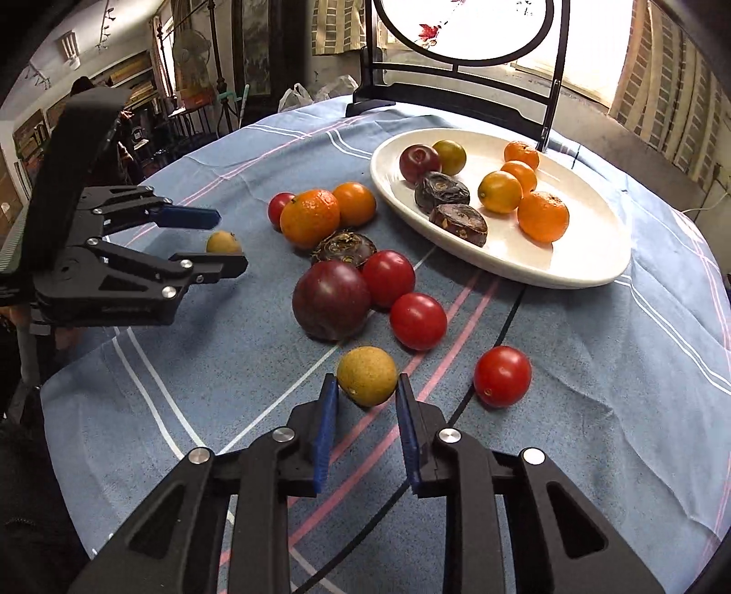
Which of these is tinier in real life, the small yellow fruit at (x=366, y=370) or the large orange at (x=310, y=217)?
the small yellow fruit
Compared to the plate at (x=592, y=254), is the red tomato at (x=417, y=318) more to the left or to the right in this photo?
left
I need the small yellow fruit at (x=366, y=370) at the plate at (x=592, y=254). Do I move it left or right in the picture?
right
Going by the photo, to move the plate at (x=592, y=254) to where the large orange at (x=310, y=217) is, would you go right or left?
left
